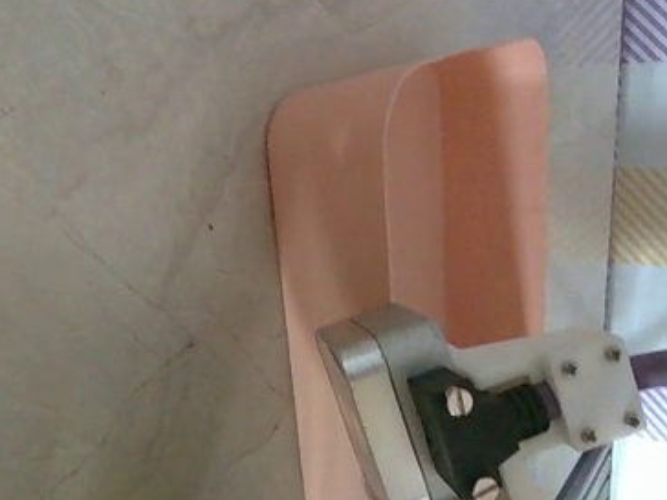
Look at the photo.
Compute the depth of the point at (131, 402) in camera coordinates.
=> 7.1 inches
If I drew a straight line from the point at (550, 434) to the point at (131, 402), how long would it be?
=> 4.0 inches
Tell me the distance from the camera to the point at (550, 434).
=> 6.3 inches
